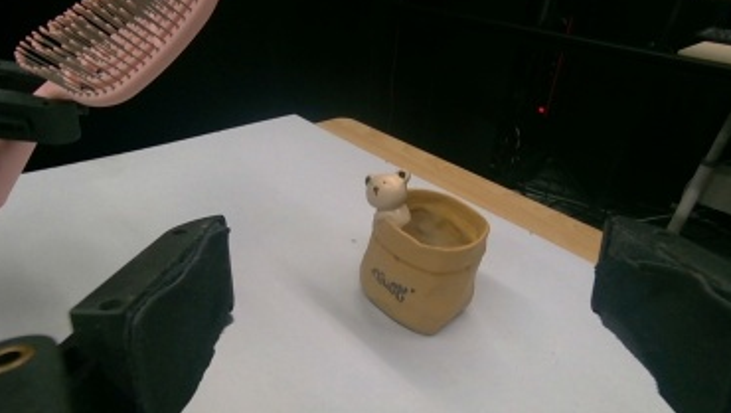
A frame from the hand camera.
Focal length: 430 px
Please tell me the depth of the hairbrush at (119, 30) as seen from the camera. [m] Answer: about 0.219 metres
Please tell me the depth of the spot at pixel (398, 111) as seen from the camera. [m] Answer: about 1.580 metres
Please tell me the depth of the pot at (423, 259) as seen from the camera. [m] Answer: about 0.266 metres
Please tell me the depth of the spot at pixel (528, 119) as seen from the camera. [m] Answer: about 1.847 metres
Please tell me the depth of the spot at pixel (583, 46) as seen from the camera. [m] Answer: about 0.975 metres
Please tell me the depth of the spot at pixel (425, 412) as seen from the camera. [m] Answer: about 0.249 metres
